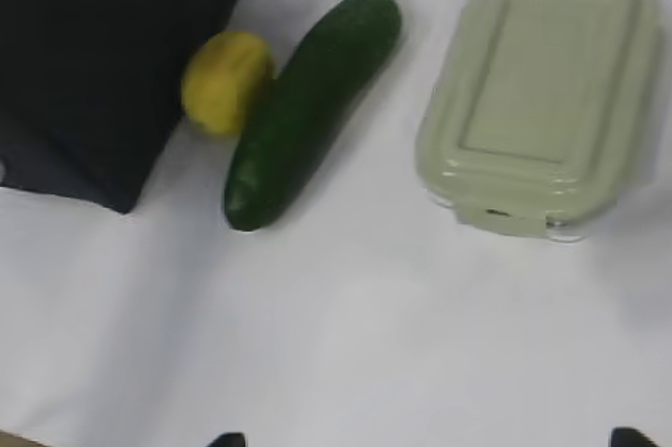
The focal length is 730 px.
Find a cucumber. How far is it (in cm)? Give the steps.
Location: (296, 121)
Edge pixels: (272, 86), (338, 129)
Span in the image = sqrt((338 - 272)^2 + (129 - 86)^2) = 79 px
Physical span: about 4.3 cm
Depth = focal length * physical span / span in the image = 730 * 4.3 / 79 = 39.7 cm
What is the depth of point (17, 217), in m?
0.473
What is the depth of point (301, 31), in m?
0.478
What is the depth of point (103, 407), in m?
0.411
